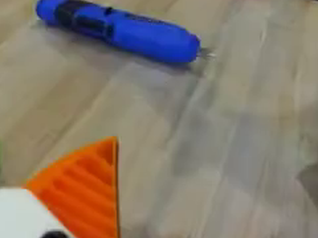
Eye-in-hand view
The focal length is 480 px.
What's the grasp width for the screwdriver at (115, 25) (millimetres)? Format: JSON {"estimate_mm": 44}
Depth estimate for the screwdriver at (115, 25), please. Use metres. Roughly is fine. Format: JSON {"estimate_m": 0.58}
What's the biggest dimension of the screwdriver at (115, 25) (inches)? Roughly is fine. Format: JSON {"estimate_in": 8}
